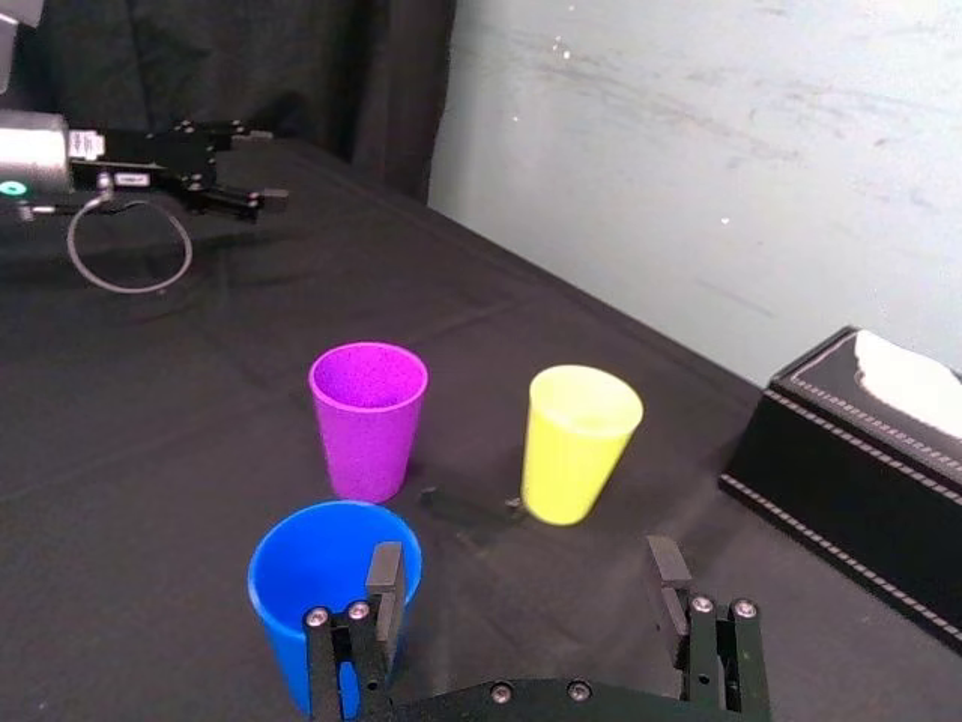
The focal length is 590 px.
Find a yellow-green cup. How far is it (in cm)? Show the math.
Location: (586, 414)
Edges: (576, 522), (589, 367)
Size in pixels = √((589 - 576)² + (522 - 367)²) = 156 px
Physical size ≈ 9.5 cm
Distance = focal length × physical size / size in pixels = 590 × 9.5 / 156 = 35.9 cm
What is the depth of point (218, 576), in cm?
30.5
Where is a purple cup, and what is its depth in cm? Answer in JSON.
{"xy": [369, 384], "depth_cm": 36.1}
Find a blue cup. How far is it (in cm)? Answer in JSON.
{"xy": [311, 560], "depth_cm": 25.8}
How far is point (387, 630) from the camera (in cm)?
14.9
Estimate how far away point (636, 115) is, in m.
0.804
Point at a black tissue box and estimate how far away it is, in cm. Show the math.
Location: (860, 480)
Edges: (833, 563), (928, 426)
Size in pixels = √((928 - 833)² + (563 - 426)²) = 167 px
Physical size ≈ 9.8 cm
Distance = focal length × physical size / size in pixels = 590 × 9.8 / 167 = 34.6 cm
